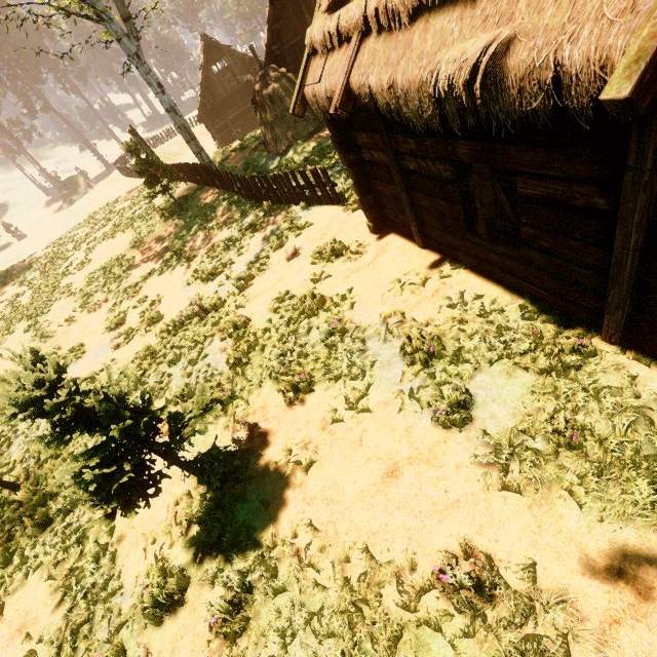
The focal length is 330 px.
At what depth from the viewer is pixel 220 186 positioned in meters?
16.8

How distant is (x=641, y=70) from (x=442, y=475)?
13.5 ft

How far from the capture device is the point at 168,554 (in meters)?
5.26

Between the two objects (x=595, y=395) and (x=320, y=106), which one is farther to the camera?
(x=320, y=106)

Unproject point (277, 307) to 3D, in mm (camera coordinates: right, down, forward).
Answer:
(-1289, -534, 8336)

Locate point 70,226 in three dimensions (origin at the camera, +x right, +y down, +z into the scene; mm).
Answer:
(-29866, -11816, 38000)

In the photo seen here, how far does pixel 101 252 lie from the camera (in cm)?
1839

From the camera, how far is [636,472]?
3.32 m

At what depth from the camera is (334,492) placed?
4.72 m

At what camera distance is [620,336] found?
4.07 meters

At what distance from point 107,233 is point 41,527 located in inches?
756

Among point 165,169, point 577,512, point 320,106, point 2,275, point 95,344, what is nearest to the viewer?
point 577,512

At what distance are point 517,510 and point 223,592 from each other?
4.01 meters

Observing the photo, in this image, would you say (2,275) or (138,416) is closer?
(138,416)

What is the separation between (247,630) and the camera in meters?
4.07

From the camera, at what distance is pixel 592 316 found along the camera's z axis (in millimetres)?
4367

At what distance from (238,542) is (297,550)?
1061 mm

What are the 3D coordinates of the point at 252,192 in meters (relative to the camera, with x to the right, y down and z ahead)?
(-3.29, -5.85, 14.12)

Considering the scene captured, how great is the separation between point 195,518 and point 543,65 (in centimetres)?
699

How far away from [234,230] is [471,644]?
13856 millimetres

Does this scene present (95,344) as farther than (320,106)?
Yes

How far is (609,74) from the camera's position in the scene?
2.22m

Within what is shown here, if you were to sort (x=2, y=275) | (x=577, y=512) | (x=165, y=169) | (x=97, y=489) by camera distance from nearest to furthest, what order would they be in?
(x=577, y=512)
(x=97, y=489)
(x=165, y=169)
(x=2, y=275)
